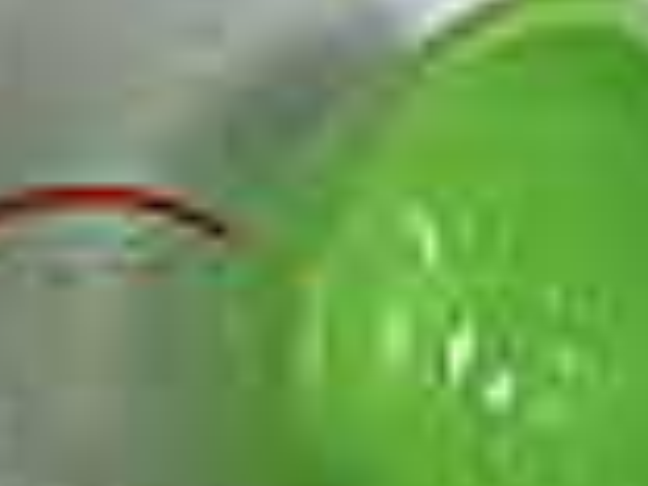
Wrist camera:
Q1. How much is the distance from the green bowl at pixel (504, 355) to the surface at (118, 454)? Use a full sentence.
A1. The 3D distance between the green bowl at pixel (504, 355) and the surface at (118, 454) comes to 3.0 in.

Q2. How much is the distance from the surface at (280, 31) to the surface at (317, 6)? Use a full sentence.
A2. The 3D distance between the surface at (280, 31) and the surface at (317, 6) comes to 0.4 in.

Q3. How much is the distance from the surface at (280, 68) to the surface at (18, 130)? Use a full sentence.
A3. The 3D distance between the surface at (280, 68) and the surface at (18, 130) comes to 2.1 in.

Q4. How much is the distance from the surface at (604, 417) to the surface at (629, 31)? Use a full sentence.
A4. The 3D distance between the surface at (604, 417) and the surface at (629, 31) comes to 3.0 in.

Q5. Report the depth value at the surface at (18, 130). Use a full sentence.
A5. In camera coordinates, the surface at (18, 130) has a depth of 6.6 in.

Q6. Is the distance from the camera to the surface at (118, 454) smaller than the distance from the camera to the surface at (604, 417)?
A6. yes

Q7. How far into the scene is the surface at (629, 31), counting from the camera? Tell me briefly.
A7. The surface at (629, 31) is at a depth of 6.9 in.

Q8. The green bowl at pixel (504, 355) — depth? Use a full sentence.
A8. The green bowl at pixel (504, 355) lies at roughly 8.6 in from the camera.

